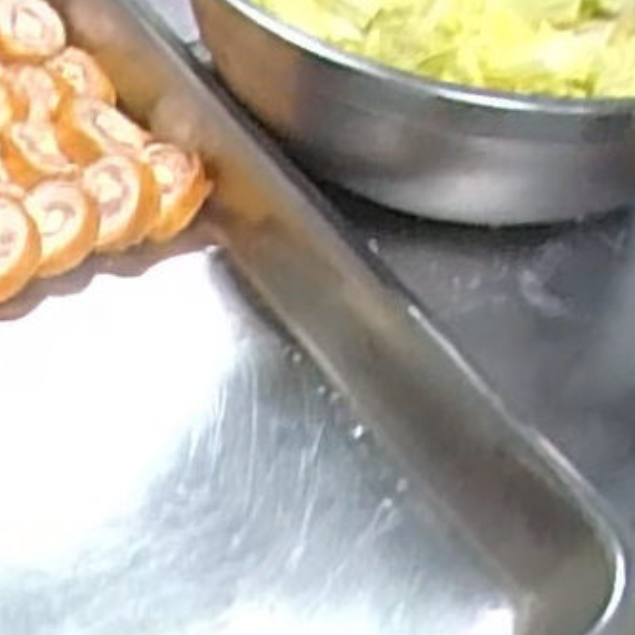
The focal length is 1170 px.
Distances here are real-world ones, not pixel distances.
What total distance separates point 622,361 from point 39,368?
0.990ft

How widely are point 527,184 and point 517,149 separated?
0.04 m

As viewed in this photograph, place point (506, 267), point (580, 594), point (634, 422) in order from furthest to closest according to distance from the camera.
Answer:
point (506, 267) > point (634, 422) > point (580, 594)

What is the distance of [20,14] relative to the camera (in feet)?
2.27

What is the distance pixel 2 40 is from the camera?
674mm

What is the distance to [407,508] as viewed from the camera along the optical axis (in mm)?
523

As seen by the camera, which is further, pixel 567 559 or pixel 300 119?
pixel 300 119

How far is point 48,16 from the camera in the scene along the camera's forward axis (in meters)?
0.70

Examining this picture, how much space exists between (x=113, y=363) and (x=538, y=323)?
0.23 m

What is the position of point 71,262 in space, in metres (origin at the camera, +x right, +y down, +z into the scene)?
(-0.124, -0.028, 0.583)

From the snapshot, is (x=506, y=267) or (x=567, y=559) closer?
(x=567, y=559)

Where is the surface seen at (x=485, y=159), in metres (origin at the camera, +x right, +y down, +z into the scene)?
(0.077, -0.073, 0.546)

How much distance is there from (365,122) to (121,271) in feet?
0.51

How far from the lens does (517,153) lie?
0.54m

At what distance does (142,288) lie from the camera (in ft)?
2.01

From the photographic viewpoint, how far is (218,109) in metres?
0.65

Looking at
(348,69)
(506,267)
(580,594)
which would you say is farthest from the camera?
(506,267)

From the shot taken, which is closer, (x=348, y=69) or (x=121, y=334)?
(x=348, y=69)

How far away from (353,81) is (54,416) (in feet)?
0.75

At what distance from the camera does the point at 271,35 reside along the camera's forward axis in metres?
0.53

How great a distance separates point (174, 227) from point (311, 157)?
0.267 feet

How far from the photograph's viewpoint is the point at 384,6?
1.940ft

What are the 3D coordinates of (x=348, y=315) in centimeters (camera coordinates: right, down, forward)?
(1.4, -0.1, 56.9)
